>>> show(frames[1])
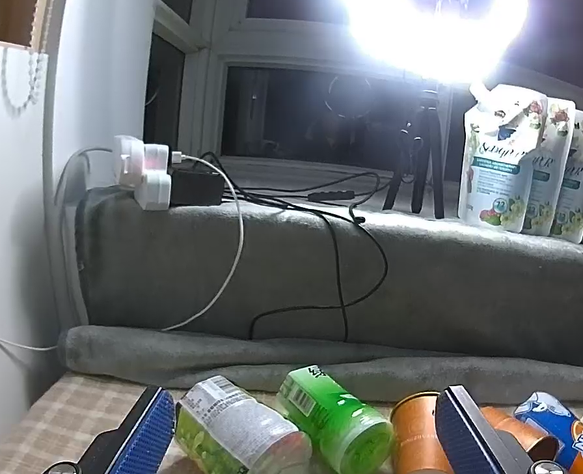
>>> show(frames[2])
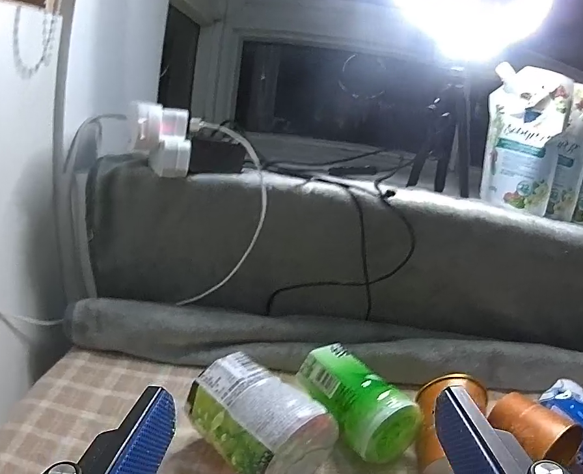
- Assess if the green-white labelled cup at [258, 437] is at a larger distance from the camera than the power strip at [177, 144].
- No.
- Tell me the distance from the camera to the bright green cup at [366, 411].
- 11.6 inches.
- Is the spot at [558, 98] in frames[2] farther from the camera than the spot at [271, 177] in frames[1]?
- No.
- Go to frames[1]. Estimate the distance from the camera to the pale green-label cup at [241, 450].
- 9.8 inches.
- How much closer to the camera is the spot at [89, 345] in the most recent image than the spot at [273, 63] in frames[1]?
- 27.8 inches.
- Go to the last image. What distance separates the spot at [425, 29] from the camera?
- 17.7 inches.
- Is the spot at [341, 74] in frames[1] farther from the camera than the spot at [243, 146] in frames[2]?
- Yes.
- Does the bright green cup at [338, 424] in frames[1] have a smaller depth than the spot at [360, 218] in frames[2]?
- Yes.
